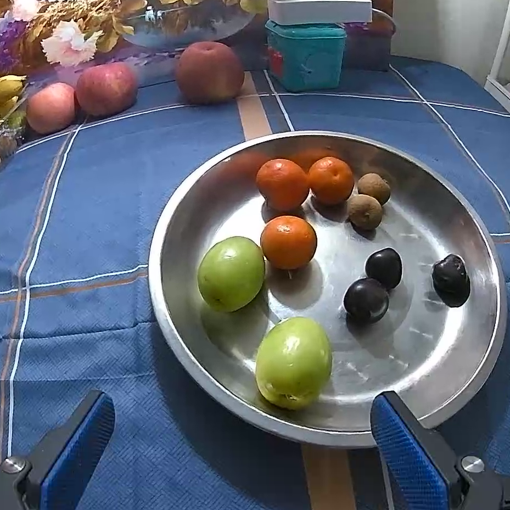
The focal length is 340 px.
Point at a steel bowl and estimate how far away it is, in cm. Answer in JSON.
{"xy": [429, 351], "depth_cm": 18.8}
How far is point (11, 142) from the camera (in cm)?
32.0
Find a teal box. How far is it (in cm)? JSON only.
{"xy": [303, 54], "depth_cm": 29.3}
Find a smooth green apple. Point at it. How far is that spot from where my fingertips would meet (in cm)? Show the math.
Where the fingertips would meet: at (243, 394), depth ~ 12.9 cm
Smooth green apple: at (295, 356), depth ~ 15.8 cm
Ahead = object depth - fingertip depth = 15.8 - 12.9 = 2.9 cm
Right of the fingertips ~ 2.5 cm
Down from the fingertips ~ -1.0 cm
Straight-line distance = sqrt(ahead**2 + right**2 + down**2) = sqrt(2.9**2 + 2.5**2 + (-1.0)**2) = 4.0 cm
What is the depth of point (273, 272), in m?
0.225
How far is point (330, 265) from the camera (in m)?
0.225
